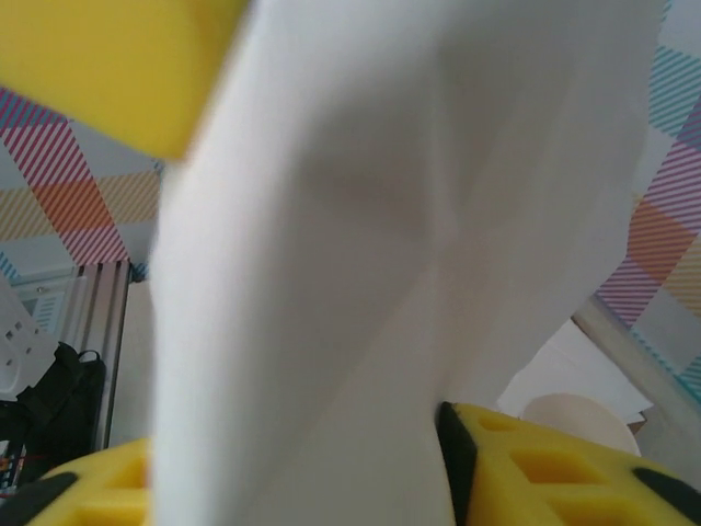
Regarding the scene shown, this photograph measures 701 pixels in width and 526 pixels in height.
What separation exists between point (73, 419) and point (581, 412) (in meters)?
0.519

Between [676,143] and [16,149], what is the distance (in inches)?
33.64

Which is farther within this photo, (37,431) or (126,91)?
(37,431)

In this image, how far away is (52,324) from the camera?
633mm

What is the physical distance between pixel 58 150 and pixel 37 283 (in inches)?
9.53

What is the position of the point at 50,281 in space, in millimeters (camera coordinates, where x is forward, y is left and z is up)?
(699, 483, -27)

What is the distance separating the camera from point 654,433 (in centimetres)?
51.2

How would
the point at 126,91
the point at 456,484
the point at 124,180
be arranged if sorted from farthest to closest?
the point at 124,180 > the point at 456,484 > the point at 126,91

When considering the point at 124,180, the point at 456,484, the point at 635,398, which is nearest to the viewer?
the point at 456,484

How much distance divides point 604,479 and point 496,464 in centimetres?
1.4

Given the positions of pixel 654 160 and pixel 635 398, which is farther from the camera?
pixel 654 160

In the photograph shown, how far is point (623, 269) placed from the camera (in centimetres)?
64.0

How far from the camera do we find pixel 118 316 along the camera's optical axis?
647mm

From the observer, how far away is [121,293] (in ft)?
2.238

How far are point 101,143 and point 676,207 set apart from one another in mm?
772

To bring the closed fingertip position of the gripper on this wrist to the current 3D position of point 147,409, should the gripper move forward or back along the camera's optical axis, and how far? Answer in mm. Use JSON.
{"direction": "forward", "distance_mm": 444}

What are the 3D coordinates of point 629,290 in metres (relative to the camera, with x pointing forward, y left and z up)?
(0.638, -0.425, -0.040)

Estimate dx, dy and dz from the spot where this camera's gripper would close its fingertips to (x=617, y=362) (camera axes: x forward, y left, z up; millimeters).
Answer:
(489, -369, -98)

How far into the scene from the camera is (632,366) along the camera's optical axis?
0.576 m

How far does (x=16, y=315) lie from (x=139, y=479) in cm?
39.5

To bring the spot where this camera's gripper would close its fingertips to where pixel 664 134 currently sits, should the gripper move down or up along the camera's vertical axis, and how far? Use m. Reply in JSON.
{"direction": "up", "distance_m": 0.201}

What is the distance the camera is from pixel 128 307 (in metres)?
0.662

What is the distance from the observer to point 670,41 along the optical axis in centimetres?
51.8

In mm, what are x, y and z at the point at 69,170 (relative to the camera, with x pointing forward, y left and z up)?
(609, 394, 134)

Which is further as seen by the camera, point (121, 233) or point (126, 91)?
point (121, 233)

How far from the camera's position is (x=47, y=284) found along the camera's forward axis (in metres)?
0.695

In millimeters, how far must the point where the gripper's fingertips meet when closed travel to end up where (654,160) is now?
646
